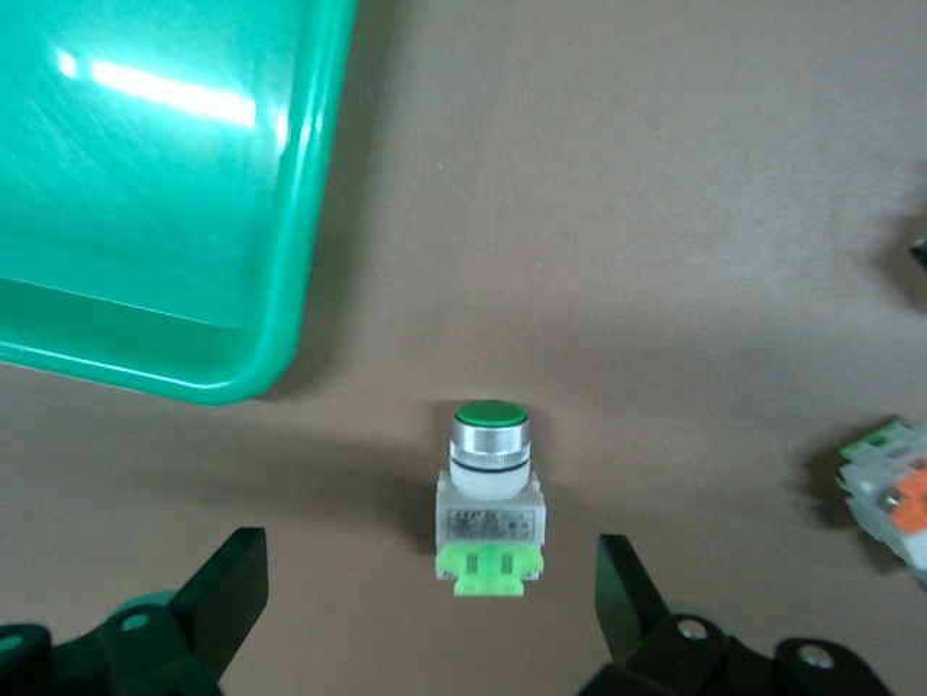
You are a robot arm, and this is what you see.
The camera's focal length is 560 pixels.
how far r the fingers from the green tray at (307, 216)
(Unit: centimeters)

Estimated at 10.9 centimeters.

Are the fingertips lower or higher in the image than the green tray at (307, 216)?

In the image, the fingertips appear lower than the green tray at (307, 216).

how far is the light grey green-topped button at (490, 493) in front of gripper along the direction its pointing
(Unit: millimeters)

That'd be 20 millimeters.

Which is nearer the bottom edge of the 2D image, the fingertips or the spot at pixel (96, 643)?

The spot at pixel (96, 643) is nearer the bottom of the 2D image than the fingertips.

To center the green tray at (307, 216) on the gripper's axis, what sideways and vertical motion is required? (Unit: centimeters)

Move 3.7 centimeters to the left and 10.2 centimeters up.

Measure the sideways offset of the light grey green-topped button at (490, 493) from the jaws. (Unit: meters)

0.018 meters to the right, roughly.

